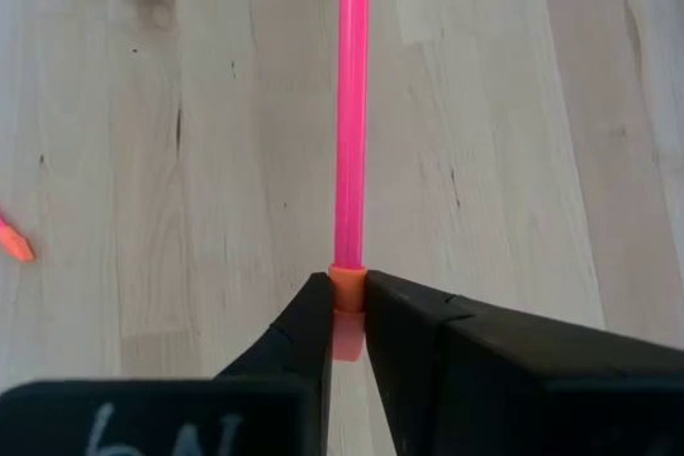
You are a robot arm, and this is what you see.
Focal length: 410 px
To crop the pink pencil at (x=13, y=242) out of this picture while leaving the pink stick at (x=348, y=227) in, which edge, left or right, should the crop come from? Left
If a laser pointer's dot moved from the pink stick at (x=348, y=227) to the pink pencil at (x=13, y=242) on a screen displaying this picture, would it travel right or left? Left
